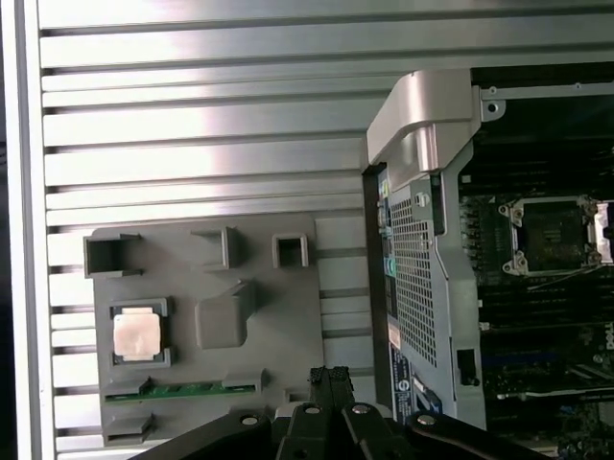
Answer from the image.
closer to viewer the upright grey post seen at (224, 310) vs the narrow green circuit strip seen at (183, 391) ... The upright grey post.
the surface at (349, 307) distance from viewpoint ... 37.8 centimetres.
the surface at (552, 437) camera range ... 35.8 centimetres.
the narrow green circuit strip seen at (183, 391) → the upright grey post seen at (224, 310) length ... 16.6 centimetres.
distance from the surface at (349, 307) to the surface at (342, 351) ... 4.4 centimetres.
